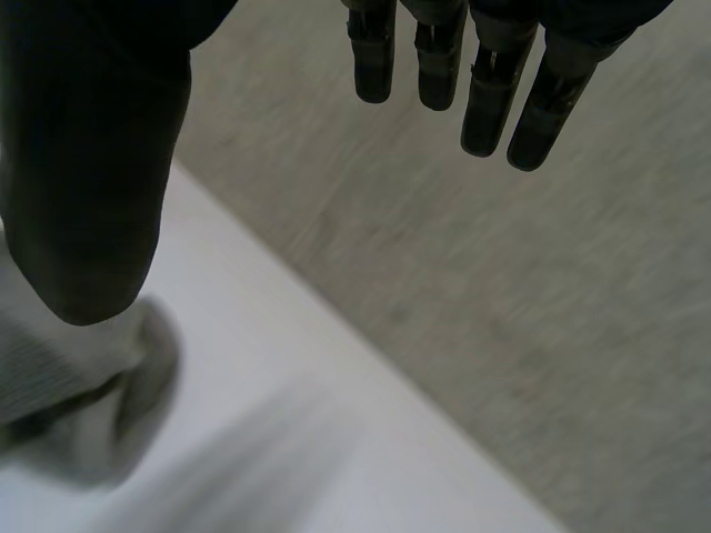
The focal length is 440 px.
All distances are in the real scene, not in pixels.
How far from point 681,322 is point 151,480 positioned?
610 millimetres

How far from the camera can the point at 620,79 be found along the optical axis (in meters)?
0.539

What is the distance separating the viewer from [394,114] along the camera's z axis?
65.3 cm

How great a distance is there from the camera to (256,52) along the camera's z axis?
2.401ft

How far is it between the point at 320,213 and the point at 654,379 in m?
0.521

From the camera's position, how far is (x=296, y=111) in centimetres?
71.4

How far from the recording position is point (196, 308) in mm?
508

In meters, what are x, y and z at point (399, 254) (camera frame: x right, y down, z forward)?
(0.073, -0.012, 0.672)

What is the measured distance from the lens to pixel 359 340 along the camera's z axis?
69.5 centimetres

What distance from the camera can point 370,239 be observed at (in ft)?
2.255

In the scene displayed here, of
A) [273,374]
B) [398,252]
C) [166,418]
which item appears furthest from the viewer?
[398,252]

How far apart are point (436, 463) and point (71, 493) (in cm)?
41.1

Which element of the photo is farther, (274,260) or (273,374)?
(274,260)

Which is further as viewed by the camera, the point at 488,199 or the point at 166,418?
the point at 488,199

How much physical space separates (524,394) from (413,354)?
168 millimetres

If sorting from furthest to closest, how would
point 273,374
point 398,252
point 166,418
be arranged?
point 398,252 > point 273,374 > point 166,418

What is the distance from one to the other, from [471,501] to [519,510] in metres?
0.095

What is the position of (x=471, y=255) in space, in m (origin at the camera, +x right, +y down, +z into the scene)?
(0.173, -0.010, 0.631)

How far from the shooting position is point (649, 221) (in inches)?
21.36

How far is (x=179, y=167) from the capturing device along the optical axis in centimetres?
80.3

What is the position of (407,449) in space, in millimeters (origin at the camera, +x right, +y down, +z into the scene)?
(70, 235, 550)

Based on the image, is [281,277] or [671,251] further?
[281,277]

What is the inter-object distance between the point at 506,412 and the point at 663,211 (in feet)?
1.112
